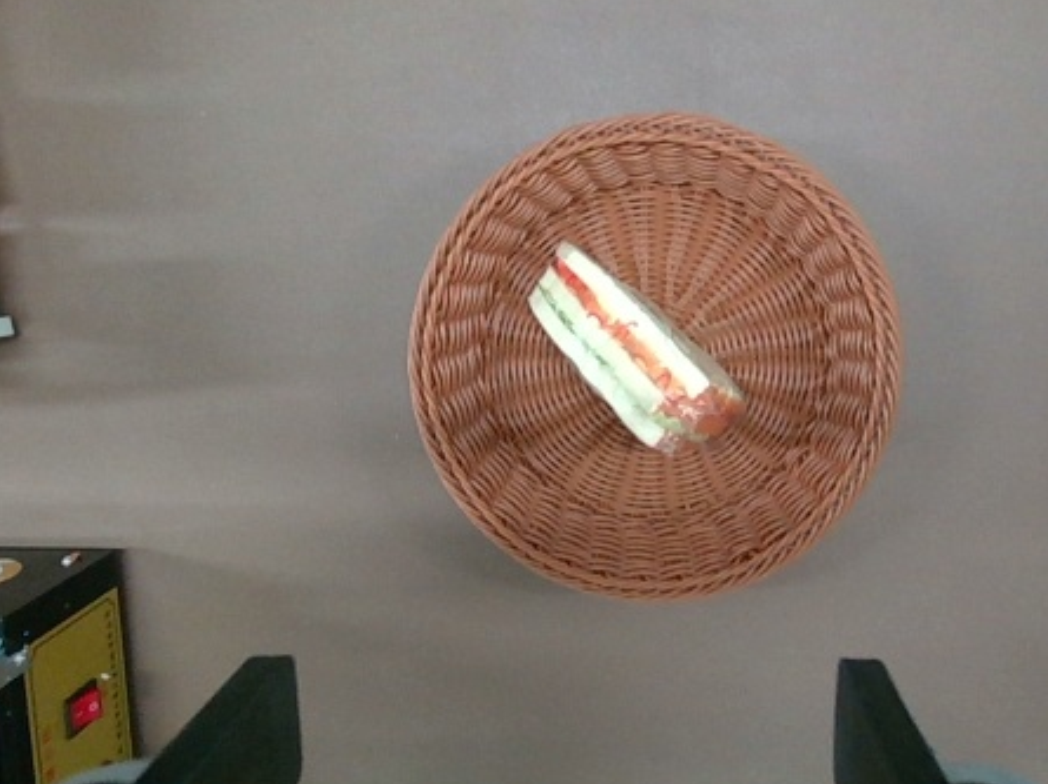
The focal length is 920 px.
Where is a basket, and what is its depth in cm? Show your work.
Location: (495, 486)
Edge pixels: (435, 467), (874, 248)
Size in pixels = √((874 − 435)² + (467 − 248)²) = 491 px
True size ≈ 29.1 cm
Distance = focal length × true size / size in pixels = 920 × 29.1 / 491 = 54.5 cm
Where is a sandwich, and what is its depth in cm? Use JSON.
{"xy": [632, 351], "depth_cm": 49.2}
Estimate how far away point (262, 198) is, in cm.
58.3
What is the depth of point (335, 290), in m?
0.592
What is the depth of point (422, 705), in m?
0.637
